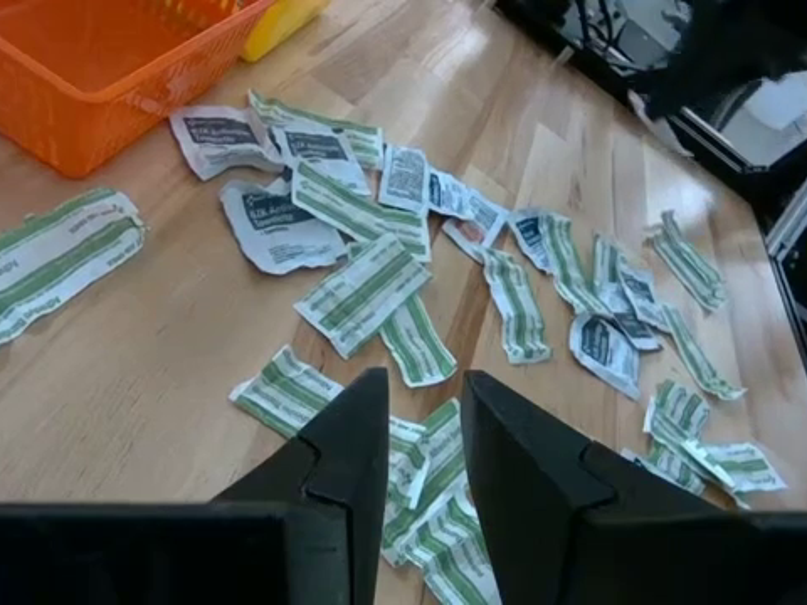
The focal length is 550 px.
> The green-striped adhesive bandage packet at x=14, y=278 — how far ahead of the fingertips along the approach axis in metres? Roughly is fine.
About 0.09 m.
> Under 0.3 m from my fingertips to the orange basket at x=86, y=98? Return a boolean.
True
> Work out how far left or right the green-striped adhesive bandage packet at x=14, y=278 is from the claw. Answer in metres. Roughly is fine.
0.14 m left to line up with the green-striped adhesive bandage packet at x=14, y=278.
